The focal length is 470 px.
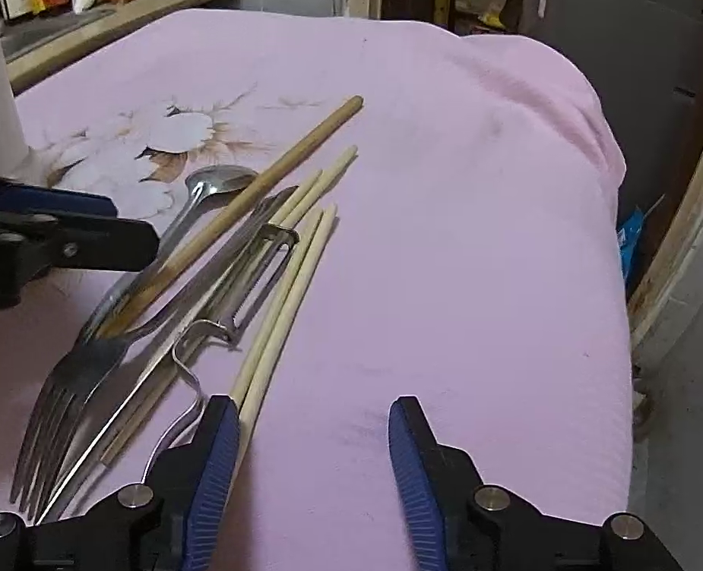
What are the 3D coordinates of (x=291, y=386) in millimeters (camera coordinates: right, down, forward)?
(-18, 32, 142)

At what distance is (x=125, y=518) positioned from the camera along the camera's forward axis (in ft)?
0.211

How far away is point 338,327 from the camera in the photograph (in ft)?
0.523

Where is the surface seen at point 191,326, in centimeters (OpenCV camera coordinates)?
(-5.4, 1.4, 15.2)

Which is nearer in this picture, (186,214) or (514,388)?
(514,388)

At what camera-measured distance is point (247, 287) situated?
167 mm

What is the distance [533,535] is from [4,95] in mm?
270

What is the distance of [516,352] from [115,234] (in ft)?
0.472

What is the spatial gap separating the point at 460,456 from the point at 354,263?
10.2 cm

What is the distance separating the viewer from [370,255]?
18.5cm

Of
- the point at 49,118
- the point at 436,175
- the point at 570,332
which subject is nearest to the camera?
the point at 570,332

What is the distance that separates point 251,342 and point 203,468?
0.069 metres

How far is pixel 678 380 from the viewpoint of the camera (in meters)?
0.837

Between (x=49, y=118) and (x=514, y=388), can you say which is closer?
(x=514, y=388)

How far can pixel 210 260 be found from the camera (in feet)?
0.601

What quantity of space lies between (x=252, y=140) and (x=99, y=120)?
4.98 inches

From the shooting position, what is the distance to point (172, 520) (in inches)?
2.67

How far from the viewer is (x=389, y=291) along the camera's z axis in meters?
0.172

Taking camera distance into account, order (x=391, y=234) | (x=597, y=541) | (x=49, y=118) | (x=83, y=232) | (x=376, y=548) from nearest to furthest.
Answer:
(x=597, y=541)
(x=376, y=548)
(x=83, y=232)
(x=391, y=234)
(x=49, y=118)

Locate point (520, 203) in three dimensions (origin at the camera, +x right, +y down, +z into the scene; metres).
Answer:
(0.082, -0.039, 0.213)

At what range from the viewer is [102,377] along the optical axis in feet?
0.410

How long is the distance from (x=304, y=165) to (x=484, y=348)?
0.450 feet

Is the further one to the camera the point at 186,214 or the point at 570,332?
the point at 186,214
